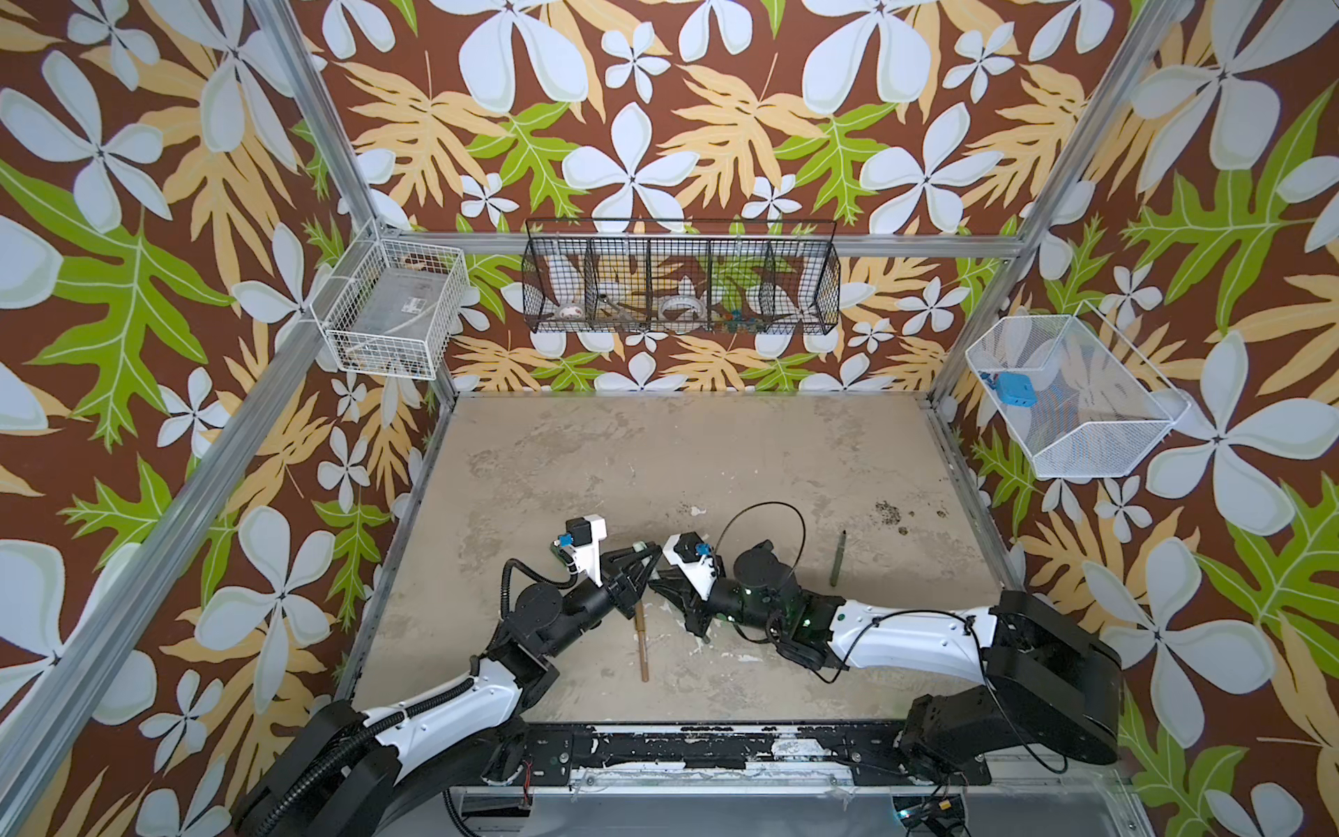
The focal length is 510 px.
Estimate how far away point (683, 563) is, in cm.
67.5
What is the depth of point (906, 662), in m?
0.54
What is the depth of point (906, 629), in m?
0.53
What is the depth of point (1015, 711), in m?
0.46
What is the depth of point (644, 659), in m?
0.84
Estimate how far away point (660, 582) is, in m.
0.74
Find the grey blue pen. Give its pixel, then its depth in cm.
(835, 572), 94.2 cm
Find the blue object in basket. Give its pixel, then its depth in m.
(1014, 390), 0.867 m
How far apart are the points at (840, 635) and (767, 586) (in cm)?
9.6
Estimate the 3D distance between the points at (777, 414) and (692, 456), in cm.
23.5
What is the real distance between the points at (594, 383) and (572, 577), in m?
0.65
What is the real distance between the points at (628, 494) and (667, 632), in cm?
29.7
